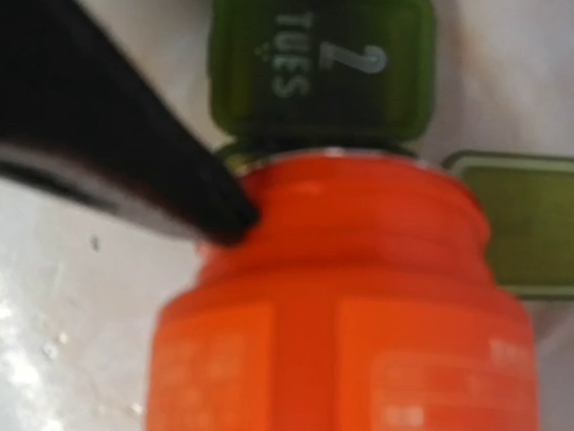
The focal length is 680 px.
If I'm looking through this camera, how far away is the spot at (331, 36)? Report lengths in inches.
About 4.6 in.

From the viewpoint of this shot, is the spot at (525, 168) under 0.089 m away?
No.

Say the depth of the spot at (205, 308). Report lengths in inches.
About 3.0 in.

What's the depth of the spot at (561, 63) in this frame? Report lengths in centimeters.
About 14.6 cm.

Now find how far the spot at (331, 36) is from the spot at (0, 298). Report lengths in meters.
About 0.090 m.

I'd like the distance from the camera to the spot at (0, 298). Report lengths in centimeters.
About 14.3 cm.

